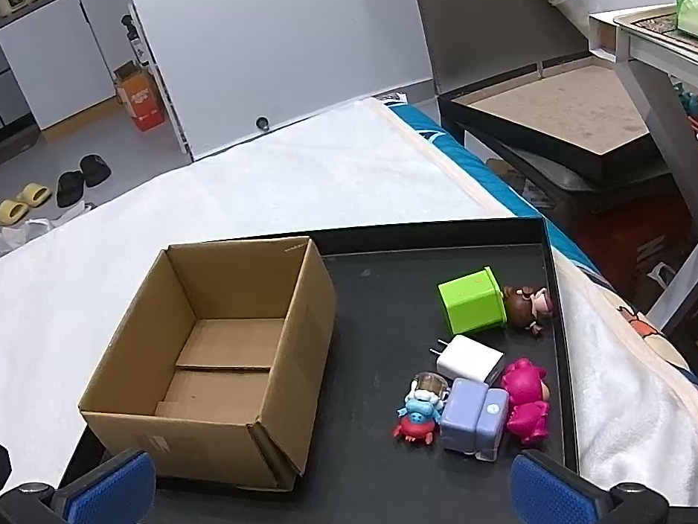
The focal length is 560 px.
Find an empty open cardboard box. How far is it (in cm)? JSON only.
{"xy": [216, 372], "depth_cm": 50.6}
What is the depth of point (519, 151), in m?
0.710
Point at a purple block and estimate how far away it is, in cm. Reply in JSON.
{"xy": [470, 415], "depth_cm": 37.9}
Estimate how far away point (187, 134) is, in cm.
170.7
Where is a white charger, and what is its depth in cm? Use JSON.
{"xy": [469, 359], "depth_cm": 43.8}
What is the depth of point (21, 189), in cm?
221.1
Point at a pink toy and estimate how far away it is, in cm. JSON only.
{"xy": [528, 398], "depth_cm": 38.9}
